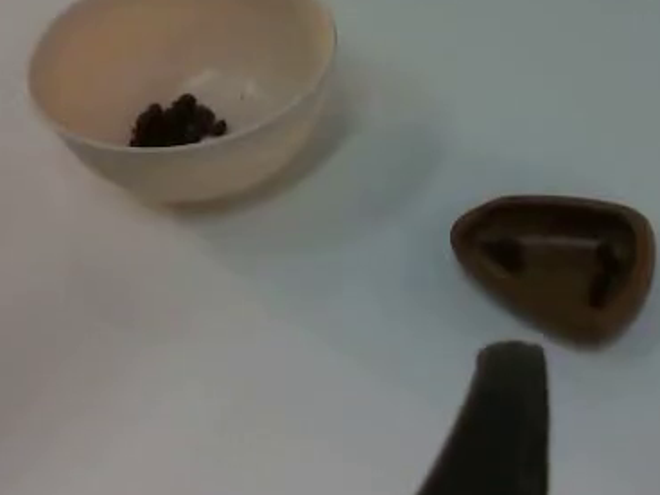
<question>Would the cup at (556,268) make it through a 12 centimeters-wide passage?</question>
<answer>yep</answer>
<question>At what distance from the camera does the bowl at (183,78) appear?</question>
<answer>60.3 centimeters</answer>
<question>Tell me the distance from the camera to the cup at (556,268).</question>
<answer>51.5 centimeters</answer>
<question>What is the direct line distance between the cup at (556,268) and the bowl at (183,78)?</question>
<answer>23.7 centimeters</answer>
